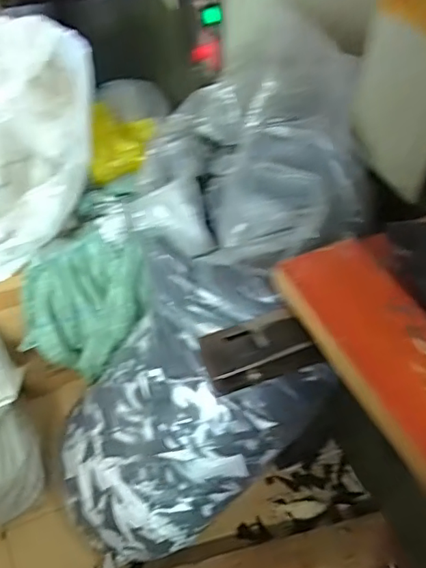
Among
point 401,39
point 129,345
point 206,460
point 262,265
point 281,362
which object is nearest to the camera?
point 281,362

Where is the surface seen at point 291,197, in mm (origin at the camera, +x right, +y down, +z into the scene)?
(110, -120, 779)

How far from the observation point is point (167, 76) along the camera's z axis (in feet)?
5.33

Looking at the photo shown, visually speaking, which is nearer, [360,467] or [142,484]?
[142,484]

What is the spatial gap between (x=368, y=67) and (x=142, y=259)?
2.424 ft

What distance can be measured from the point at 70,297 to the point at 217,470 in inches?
21.52

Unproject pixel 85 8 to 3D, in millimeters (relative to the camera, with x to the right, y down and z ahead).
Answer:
(-497, -1066, 2180)

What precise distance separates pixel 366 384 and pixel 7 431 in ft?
3.73

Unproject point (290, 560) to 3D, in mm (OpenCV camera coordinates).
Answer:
(185, 661, 1248)

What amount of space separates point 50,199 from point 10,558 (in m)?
0.99

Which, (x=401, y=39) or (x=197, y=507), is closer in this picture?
(x=401, y=39)

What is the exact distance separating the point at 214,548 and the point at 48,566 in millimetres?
458

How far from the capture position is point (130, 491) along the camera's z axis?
119.9 cm

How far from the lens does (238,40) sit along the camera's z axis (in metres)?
1.07

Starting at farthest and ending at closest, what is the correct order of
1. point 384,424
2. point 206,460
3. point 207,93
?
point 206,460
point 207,93
point 384,424

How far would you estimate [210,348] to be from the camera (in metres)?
0.64

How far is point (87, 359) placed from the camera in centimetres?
141.6

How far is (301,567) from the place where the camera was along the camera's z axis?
123.8 centimetres

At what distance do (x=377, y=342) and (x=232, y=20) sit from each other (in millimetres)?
736

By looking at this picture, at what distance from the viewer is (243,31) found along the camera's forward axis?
105.8 cm

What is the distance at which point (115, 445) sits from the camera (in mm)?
1232

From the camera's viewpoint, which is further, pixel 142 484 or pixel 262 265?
pixel 142 484

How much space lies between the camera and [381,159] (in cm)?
84.2
